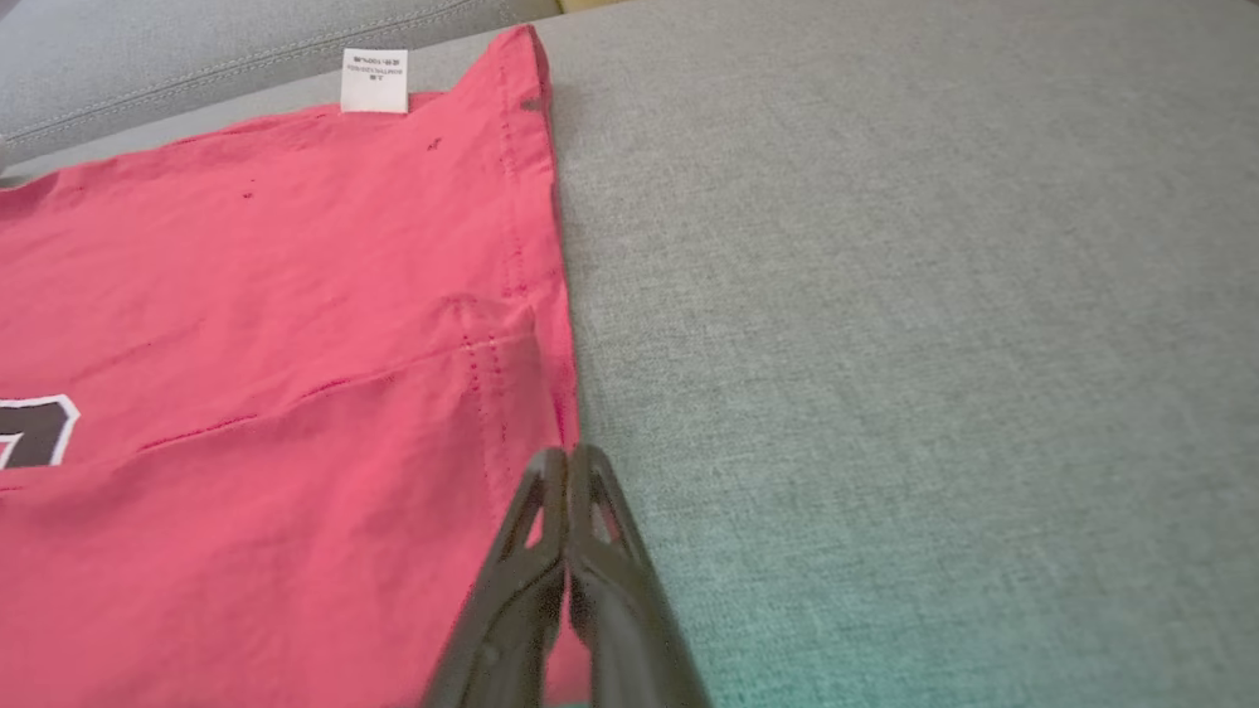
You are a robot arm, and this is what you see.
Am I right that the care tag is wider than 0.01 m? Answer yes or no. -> yes
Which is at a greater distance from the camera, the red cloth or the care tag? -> the care tag
